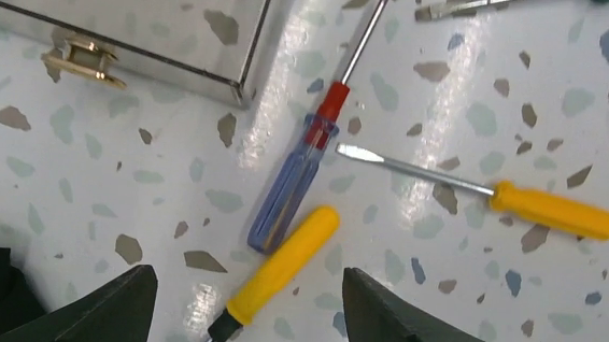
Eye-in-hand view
Query: To swap the orange-handled screwdriver @ (550,210) and the stubby yellow screwdriver @ (281,264), which way should someone at the camera slide the orange-handled screwdriver @ (550,210), right or left?
Result: left
Query: Is the list [the blue-and-red screwdriver @ (292,188), the orange-handled screwdriver @ (550,210)] already sorted by image x from smallest to largest, with x growing rightward?
Result: yes
